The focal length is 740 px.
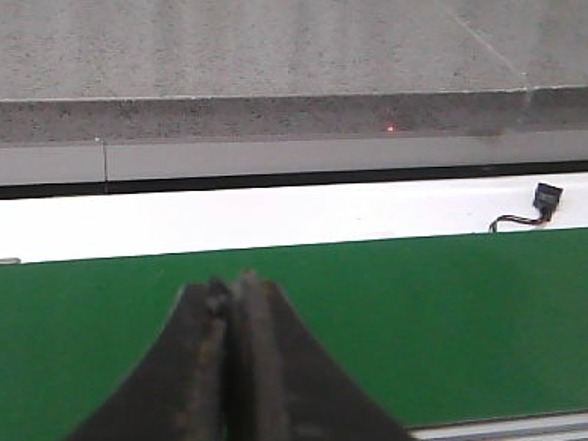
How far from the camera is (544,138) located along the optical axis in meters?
0.724

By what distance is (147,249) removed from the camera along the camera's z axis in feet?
1.923

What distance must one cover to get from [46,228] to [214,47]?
0.760 feet

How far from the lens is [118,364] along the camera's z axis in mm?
400

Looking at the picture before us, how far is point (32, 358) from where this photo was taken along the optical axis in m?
0.397

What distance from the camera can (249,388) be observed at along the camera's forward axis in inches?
3.64

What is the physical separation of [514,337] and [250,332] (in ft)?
1.226

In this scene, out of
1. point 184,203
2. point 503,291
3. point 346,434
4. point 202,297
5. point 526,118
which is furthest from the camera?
point 526,118

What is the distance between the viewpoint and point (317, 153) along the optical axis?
0.676m

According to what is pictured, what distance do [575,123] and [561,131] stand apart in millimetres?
16

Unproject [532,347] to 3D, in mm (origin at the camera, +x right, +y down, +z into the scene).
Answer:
(132, 70, 439)

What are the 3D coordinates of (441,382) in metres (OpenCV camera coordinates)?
(0.077, 0.085, 0.412)

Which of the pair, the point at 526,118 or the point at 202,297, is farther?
the point at 526,118

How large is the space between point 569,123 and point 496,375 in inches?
14.26

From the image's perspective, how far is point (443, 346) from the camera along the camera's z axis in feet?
1.424

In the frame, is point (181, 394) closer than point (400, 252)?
Yes

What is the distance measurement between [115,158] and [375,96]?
23.0 centimetres

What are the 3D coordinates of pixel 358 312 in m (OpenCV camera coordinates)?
(0.037, 0.054, 0.450)

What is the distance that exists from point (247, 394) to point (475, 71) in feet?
2.108

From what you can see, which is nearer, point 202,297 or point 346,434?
point 346,434

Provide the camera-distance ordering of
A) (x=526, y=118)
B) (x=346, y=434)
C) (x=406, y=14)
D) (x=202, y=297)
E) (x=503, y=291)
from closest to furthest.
(x=346, y=434) < (x=202, y=297) < (x=503, y=291) < (x=526, y=118) < (x=406, y=14)

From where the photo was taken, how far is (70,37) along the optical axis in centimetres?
67.9

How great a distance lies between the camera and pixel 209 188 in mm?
672
